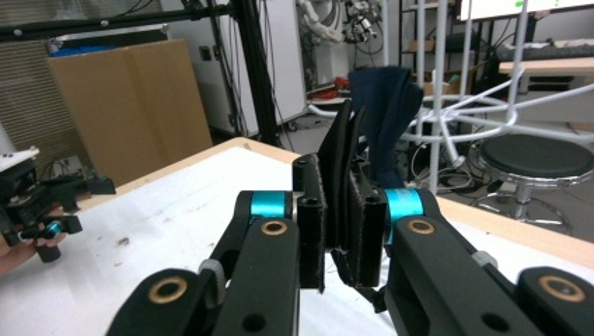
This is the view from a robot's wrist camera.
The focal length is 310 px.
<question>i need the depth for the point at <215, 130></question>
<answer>8.6 ft.</answer>
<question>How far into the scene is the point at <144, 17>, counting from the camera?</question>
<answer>3.8 ft.</answer>
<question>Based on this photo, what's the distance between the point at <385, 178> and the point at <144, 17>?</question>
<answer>4.2 ft.</answer>
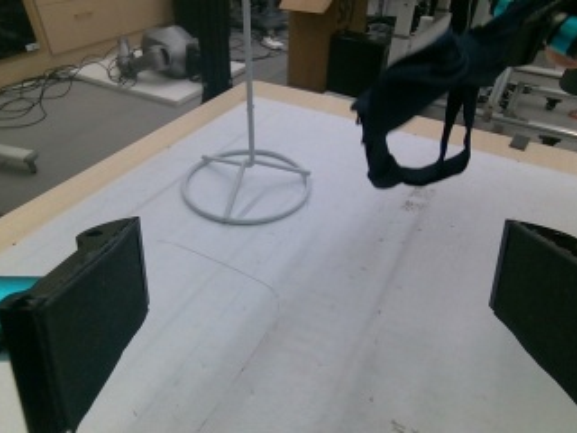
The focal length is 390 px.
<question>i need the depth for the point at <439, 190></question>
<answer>1.4 ft.</answer>
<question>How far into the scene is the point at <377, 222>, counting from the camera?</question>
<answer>1.2 ft.</answer>
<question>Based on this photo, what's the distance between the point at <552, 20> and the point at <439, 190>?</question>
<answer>0.8 ft.</answer>
